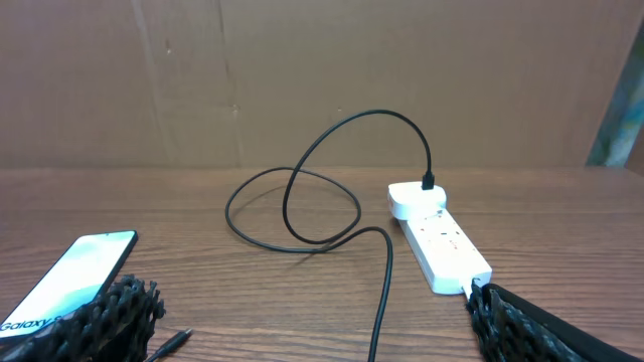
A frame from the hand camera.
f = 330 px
Query: Is distance camera to pixel (538,100) smaller than 25cm?
Result: no
Query: Check which of pixel (114,343) and pixel (580,137) is farther from the camera.
Result: pixel (580,137)
Query: Please tell me the depth of pixel (518,123) as seen from the camera. I need it in centimetres.
Result: 58.2cm
Query: How much is the distance from pixel (580,137) to pixel (357,121) in centimetres?
Result: 40.6cm
